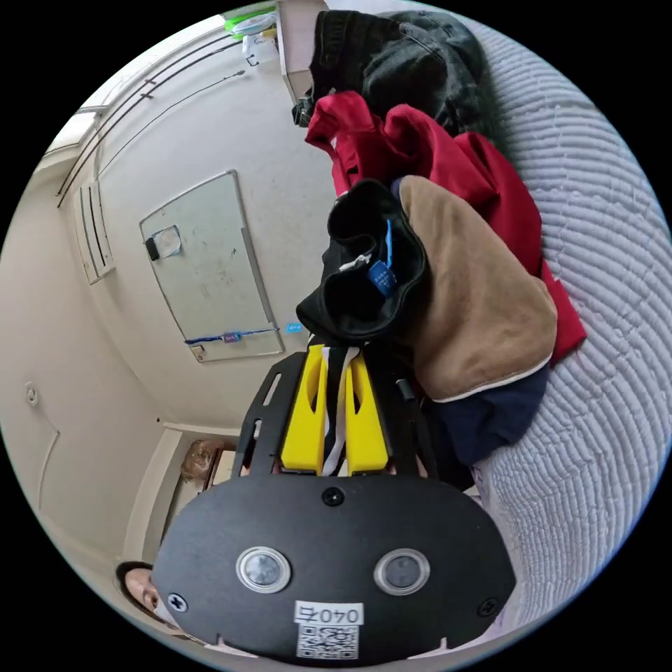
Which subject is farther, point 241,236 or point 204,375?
point 204,375

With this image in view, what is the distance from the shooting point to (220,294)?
115.4cm

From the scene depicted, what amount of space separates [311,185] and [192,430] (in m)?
2.940

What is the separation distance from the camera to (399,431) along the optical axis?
0.224 ft

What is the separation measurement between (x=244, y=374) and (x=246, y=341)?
0.382 meters

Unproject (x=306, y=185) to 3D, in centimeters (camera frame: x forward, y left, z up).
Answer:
(77.6, 15.0, 79.3)

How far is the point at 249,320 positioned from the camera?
1281 mm

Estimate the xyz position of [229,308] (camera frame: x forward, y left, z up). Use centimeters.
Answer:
(122.0, 73.8, 25.5)

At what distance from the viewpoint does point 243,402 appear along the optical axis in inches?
73.55

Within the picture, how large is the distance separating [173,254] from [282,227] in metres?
0.798

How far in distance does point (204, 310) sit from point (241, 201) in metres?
0.801

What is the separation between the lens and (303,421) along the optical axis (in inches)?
2.84

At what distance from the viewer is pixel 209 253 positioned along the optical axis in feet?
3.204

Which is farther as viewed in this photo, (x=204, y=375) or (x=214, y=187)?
(x=204, y=375)

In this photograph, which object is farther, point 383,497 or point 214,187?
point 214,187

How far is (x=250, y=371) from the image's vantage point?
62.60 inches

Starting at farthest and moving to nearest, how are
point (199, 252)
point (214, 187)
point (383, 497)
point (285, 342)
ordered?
point (285, 342)
point (199, 252)
point (214, 187)
point (383, 497)

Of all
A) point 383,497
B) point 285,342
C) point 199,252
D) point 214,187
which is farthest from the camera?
point 285,342

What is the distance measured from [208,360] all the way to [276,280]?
1.022m

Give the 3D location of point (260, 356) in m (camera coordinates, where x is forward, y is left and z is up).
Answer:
(1.487, 0.608, -0.088)

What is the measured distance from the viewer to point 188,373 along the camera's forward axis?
5.352 ft

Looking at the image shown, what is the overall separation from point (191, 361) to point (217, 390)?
0.406 m

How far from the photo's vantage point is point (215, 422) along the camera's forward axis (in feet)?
7.098
